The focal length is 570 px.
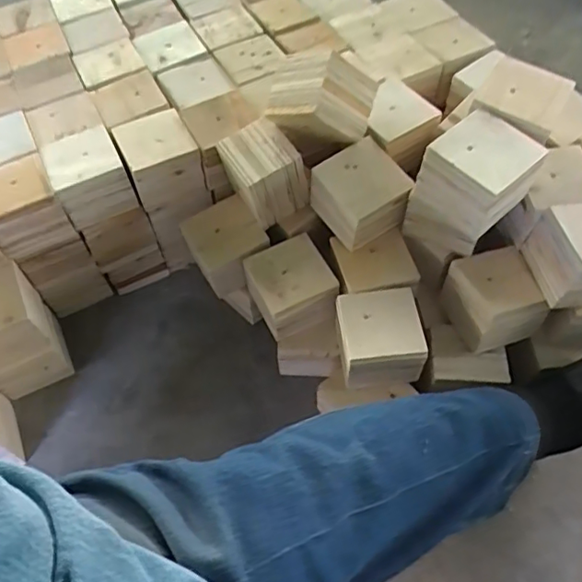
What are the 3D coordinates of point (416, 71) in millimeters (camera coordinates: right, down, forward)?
(196, -343, 884)

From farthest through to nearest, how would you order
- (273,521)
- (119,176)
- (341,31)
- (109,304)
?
(341,31) > (109,304) > (119,176) > (273,521)

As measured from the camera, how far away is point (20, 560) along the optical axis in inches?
9.87

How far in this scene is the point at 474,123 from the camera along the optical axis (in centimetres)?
66.7

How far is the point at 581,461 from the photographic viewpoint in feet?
2.469

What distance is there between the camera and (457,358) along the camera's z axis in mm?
748

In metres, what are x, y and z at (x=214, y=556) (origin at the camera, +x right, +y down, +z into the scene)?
(-0.049, 0.171, 0.365)

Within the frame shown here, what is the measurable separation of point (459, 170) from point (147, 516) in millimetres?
465

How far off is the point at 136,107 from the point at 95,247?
0.259m

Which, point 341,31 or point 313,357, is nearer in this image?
point 313,357

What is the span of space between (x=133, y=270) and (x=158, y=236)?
2.86 inches

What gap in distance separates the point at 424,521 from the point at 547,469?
29.2 cm

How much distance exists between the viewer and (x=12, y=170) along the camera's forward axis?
2.583 ft

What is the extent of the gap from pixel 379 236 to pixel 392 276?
0.243 feet

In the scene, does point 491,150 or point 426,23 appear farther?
point 426,23

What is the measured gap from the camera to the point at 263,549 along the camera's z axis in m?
0.395

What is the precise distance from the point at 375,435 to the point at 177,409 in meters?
0.372

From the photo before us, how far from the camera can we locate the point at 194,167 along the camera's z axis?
84.8 centimetres

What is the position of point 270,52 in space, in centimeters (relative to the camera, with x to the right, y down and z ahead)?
(-3.8, -43.4, 103.4)

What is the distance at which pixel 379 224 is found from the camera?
0.759 metres

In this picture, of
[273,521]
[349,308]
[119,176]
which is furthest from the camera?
[119,176]

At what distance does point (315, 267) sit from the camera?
75.7 centimetres

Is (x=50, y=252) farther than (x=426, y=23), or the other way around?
(x=426, y=23)
